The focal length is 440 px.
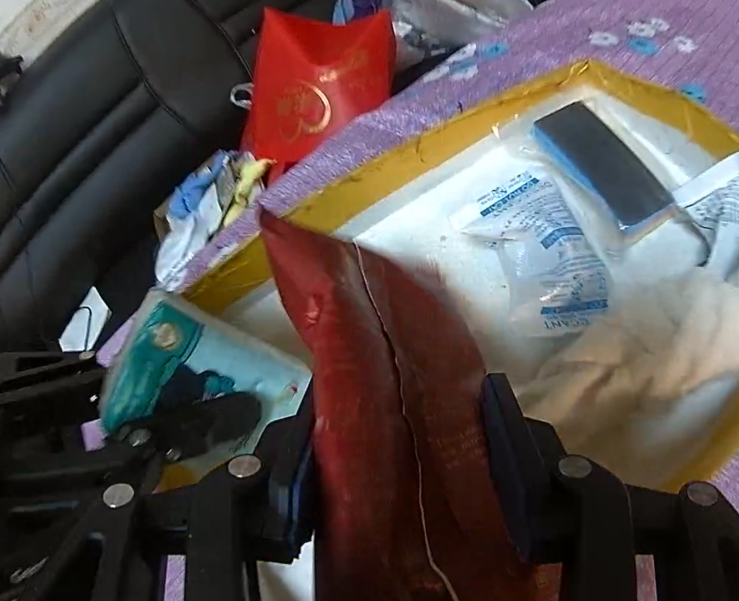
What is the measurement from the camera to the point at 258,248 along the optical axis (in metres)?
0.21

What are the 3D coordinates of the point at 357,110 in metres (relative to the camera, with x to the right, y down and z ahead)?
(-0.022, -0.277, 0.607)

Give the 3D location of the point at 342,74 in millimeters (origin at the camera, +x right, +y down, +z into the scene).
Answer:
(-46, -338, 601)

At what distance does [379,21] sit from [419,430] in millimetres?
736

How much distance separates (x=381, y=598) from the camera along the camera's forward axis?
0.08 m

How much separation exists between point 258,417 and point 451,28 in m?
0.82

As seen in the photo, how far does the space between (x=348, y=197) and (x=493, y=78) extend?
128 millimetres

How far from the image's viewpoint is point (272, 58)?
65.4cm

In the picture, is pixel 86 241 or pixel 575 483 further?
pixel 86 241

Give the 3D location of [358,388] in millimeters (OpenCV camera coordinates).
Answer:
(-3, 20, 100)

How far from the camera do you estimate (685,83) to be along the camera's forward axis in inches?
8.11

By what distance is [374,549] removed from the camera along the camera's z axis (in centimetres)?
8.1

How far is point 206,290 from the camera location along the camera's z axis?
0.697 ft

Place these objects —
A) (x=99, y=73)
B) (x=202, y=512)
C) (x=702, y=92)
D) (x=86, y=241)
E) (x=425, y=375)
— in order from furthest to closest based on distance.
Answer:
(x=86, y=241) > (x=99, y=73) > (x=702, y=92) > (x=425, y=375) > (x=202, y=512)

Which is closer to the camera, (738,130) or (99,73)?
(738,130)

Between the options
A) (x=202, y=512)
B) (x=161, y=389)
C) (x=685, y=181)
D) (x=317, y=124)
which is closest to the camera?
(x=202, y=512)

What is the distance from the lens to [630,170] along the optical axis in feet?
0.55

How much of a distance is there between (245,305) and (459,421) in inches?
6.17

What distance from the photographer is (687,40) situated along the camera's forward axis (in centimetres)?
21.9

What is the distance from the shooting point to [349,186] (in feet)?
0.68

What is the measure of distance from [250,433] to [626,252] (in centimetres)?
17.8

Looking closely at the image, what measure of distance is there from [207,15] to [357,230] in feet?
2.82

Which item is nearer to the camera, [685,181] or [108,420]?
[108,420]
